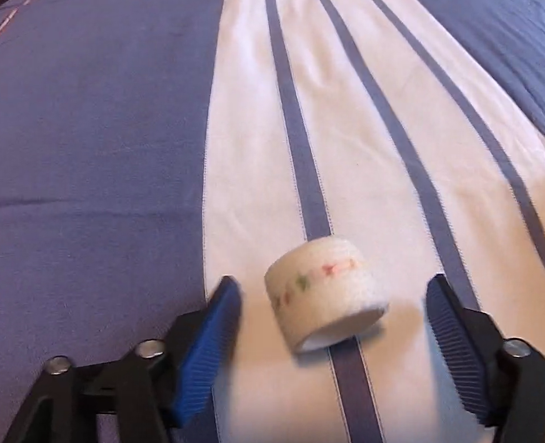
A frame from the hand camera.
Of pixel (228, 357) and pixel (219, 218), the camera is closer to pixel (228, 357).
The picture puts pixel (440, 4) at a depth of 27.7 centimetres.
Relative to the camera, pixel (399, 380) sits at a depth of 10.3 centimetres.
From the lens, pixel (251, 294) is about 12.5 centimetres away.
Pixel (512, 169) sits 14.8 centimetres from the camera.
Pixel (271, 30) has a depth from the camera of 24.1 centimetres.
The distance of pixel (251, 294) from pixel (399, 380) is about 6.1 centimetres.
